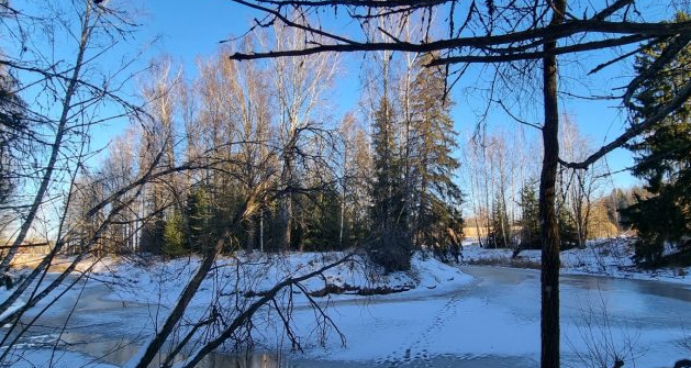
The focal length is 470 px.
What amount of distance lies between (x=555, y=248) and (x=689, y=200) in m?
21.1

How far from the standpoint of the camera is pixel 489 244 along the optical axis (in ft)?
158

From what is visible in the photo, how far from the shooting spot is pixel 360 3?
1361 millimetres

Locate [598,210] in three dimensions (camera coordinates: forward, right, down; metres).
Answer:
(50.31, 27.51, 2.87)

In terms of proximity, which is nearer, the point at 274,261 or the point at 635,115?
the point at 635,115

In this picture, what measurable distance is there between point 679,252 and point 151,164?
23.7 metres

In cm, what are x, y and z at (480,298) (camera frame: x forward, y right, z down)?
(1562, 454, 383)

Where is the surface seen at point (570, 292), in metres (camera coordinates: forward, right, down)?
(15.86, 7.74, 3.74)

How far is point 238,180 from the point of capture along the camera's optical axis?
7.40 m

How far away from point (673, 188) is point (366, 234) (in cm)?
1425

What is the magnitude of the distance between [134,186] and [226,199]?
2.11 meters

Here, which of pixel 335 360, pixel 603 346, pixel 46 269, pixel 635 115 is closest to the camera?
pixel 46 269

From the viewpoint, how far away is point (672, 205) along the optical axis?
19.9m

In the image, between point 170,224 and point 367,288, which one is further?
point 367,288

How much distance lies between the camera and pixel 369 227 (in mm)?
11287

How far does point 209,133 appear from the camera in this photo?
27.6m

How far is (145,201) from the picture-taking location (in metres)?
6.28

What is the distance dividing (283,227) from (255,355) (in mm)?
3296

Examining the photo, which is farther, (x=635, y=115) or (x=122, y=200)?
(x=122, y=200)

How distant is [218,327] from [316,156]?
2898 mm

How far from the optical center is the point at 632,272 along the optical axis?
2229 cm

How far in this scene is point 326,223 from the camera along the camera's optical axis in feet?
25.9

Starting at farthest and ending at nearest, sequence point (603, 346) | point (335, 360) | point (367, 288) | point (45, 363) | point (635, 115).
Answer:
point (367, 288), point (335, 360), point (603, 346), point (45, 363), point (635, 115)
